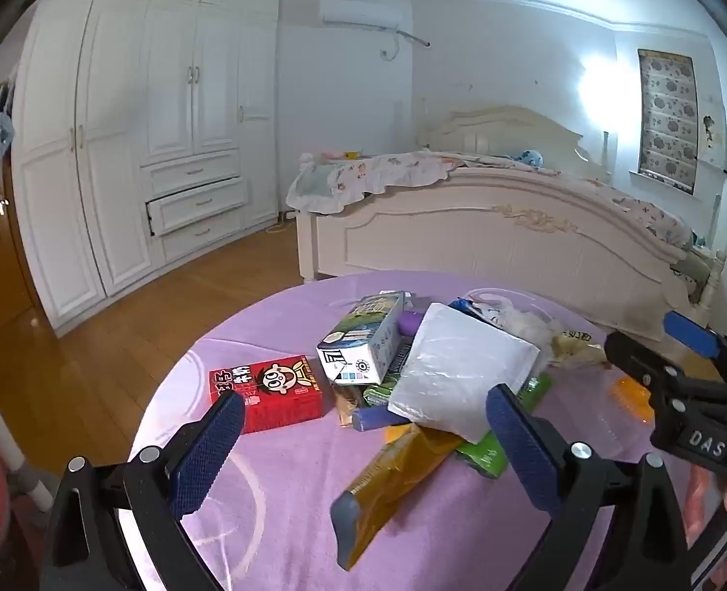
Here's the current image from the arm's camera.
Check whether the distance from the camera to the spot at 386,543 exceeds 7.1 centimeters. Yes
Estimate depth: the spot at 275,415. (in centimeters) 19.2 centimeters, roughly.
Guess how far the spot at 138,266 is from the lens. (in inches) Maybe 60.9 inches.
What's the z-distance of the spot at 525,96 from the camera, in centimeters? Its depth is about 211.8 centimeters.
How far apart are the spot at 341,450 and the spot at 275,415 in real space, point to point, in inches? My estimate is 2.1 inches.
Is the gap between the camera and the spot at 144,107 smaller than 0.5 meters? No
